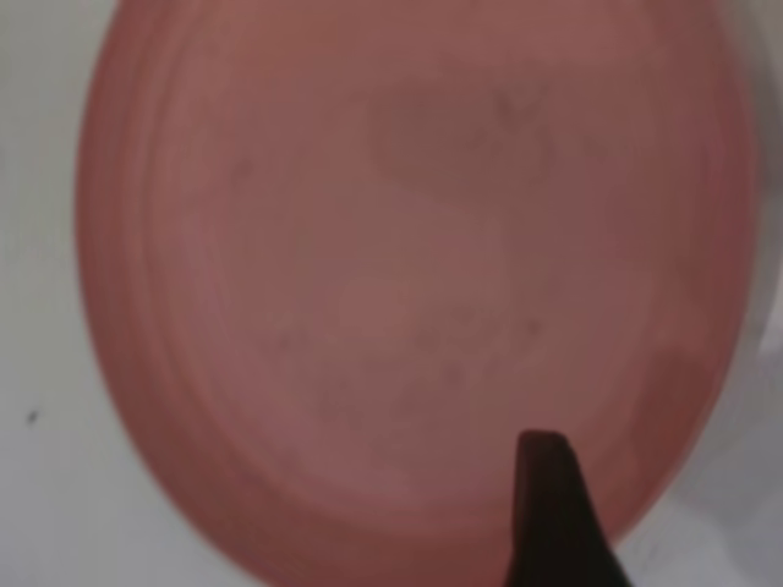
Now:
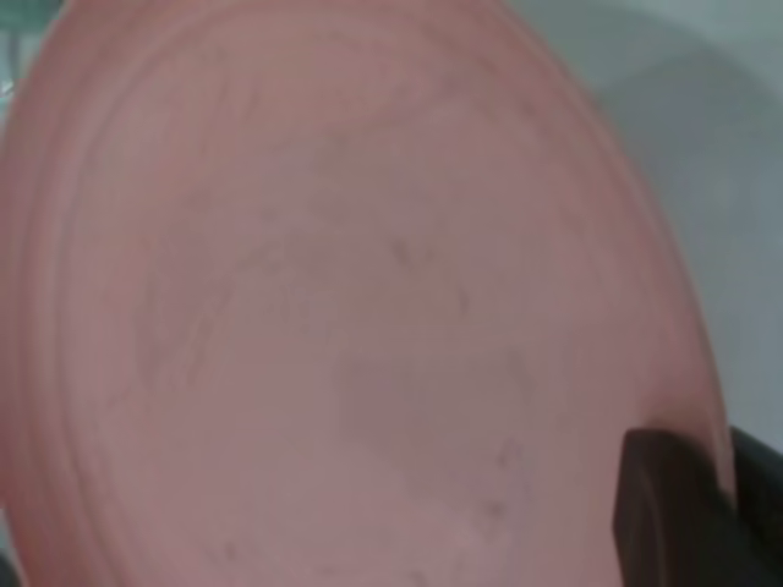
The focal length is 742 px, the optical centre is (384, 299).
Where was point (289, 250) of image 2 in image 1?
out of view
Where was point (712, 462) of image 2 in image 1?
on the gripper
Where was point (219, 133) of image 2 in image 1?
out of view
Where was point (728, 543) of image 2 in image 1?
on the gripper
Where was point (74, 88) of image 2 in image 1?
out of view
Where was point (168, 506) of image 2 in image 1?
out of view
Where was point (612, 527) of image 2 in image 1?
on the gripper
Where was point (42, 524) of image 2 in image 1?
out of view
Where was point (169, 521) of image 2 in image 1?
out of view
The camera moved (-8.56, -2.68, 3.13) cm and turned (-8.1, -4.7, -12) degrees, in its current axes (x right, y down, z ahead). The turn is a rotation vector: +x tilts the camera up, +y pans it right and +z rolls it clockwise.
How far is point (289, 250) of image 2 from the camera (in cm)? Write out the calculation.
Match in image 1: out of view, so can't triangulate
Depth: about 16.2 cm
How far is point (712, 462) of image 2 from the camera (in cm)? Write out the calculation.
Match in image 1: it moves with the camera, so can't triangulate
Depth: about 11.7 cm
